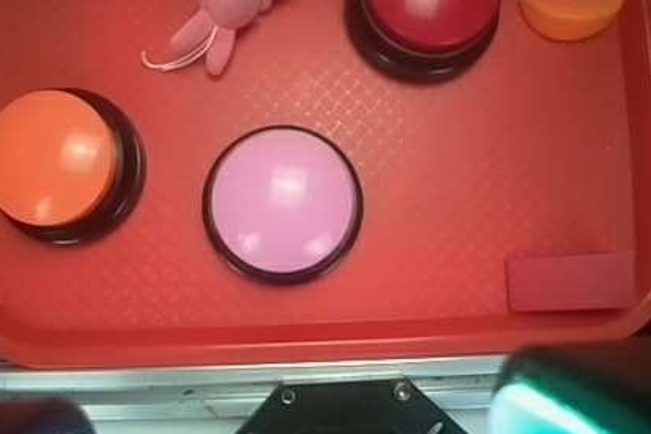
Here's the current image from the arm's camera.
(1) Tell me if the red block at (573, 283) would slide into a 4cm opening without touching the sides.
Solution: yep
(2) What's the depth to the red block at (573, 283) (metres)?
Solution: 0.285m
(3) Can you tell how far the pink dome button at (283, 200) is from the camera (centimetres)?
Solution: 26.0cm
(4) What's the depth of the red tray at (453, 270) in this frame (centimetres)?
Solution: 29.2cm
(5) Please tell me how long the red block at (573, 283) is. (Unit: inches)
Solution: 2.9in
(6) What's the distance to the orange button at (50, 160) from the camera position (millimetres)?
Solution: 257mm
